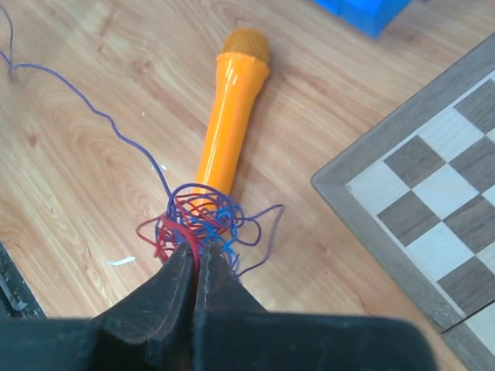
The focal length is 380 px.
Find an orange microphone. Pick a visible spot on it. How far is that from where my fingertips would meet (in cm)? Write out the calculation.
Where the fingertips would meet: at (194, 253), depth ~ 14.9 cm
Orange microphone: at (242, 59), depth ~ 32.4 cm
Forward = object depth - fingertip depth = 32.4 - 14.9 = 17.5 cm
Right of the fingertips ~ 3.5 cm
Down from the fingertips ~ -14.7 cm
Total distance = sqrt(forward**2 + right**2 + down**2) = sqrt(17.5**2 + 3.5**2 + (-14.7)**2) = 23.1 cm
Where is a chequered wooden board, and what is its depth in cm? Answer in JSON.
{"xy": [469, 194], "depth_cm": 26.0}
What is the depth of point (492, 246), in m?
0.249
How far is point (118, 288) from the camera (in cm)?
38.5
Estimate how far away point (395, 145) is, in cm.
28.5
